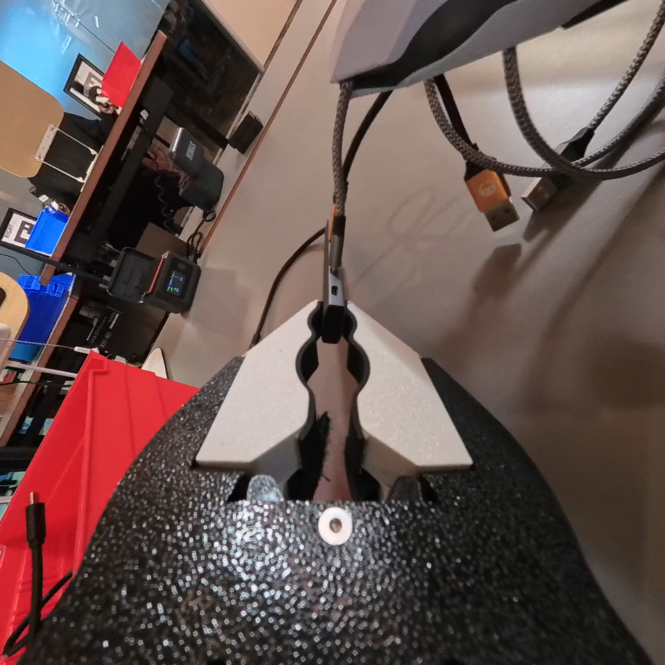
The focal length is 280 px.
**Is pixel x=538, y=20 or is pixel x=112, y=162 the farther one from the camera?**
pixel x=112, y=162

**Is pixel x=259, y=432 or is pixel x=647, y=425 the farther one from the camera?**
pixel x=647, y=425

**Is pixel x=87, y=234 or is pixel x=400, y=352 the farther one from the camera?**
pixel x=87, y=234

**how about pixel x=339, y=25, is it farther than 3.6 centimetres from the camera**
yes

